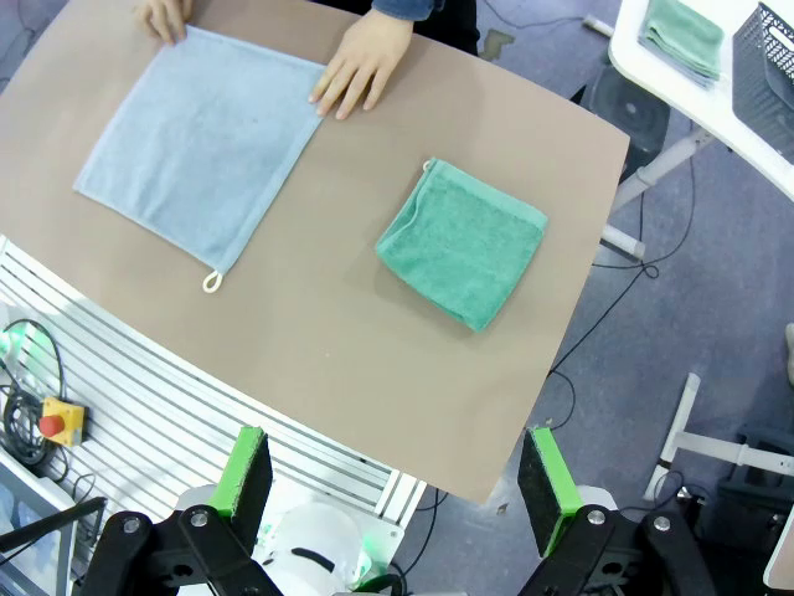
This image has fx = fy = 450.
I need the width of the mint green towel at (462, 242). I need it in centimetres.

17.2 cm.

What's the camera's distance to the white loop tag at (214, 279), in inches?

22.6 in.

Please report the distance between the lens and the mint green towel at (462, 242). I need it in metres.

0.560 m.

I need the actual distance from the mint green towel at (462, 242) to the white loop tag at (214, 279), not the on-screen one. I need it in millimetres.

334 mm.

